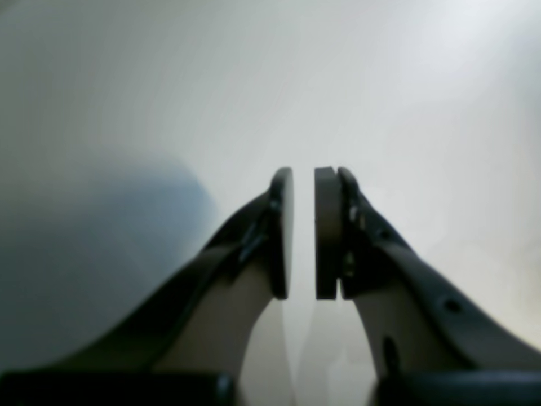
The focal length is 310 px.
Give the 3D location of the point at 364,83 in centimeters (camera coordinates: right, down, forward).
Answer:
(7.0, -8.8, 21.8)

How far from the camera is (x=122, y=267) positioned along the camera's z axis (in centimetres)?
18.9

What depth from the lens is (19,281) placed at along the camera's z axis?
192mm

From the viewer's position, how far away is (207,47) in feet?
0.762

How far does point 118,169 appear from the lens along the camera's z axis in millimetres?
208

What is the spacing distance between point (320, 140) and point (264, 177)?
46 mm

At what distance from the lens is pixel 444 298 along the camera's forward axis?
0.059 m

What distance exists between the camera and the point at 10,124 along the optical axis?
0.734ft

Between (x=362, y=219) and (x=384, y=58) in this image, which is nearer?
(x=362, y=219)

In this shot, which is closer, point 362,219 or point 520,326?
point 362,219

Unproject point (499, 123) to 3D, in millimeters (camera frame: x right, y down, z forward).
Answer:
(164, -57, 199)

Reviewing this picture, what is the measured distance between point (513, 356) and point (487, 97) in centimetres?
22.5

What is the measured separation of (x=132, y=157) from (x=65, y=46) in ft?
0.347

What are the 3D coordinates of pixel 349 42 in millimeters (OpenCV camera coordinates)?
(61, -123, 230)

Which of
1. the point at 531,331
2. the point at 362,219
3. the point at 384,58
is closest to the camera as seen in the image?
the point at 362,219

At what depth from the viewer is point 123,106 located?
22.2 cm

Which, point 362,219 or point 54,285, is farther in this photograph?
point 54,285

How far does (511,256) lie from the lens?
175mm

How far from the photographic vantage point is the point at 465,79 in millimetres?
212

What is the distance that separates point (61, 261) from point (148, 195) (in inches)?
2.38

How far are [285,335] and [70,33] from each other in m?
0.260

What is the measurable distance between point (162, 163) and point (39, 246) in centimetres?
8.4

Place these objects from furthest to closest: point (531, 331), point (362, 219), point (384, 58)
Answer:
1. point (384, 58)
2. point (531, 331)
3. point (362, 219)
